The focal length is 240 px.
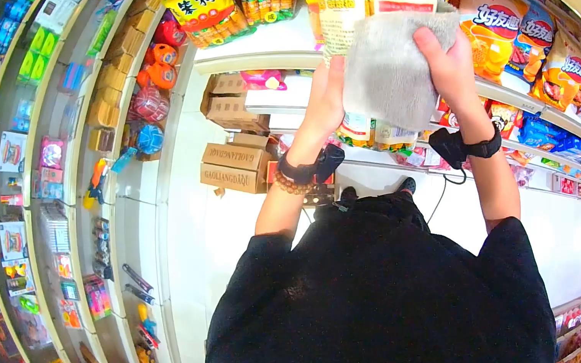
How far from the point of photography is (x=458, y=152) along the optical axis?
27.5cm

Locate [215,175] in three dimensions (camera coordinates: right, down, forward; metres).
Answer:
(-0.445, -0.034, 1.344)

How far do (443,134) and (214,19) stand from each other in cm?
46.4

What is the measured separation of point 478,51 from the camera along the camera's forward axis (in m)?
0.279

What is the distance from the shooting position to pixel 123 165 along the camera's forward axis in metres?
1.253

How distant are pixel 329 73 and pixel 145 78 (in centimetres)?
168.1

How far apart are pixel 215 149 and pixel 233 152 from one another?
0.125 meters

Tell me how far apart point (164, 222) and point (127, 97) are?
1022 millimetres

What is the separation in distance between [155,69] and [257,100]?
117.5cm

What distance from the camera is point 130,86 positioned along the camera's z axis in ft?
4.178

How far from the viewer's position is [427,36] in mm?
171

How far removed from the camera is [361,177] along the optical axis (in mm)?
1484

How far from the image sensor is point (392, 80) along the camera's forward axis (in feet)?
0.730

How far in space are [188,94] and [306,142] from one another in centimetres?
184.8

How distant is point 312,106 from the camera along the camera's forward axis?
305 millimetres

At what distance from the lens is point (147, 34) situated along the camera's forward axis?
122.1 cm

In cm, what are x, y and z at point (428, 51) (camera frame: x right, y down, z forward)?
(13.8, -13.6, 18.5)

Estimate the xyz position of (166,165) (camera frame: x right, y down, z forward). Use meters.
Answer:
(-1.010, -0.136, 1.735)
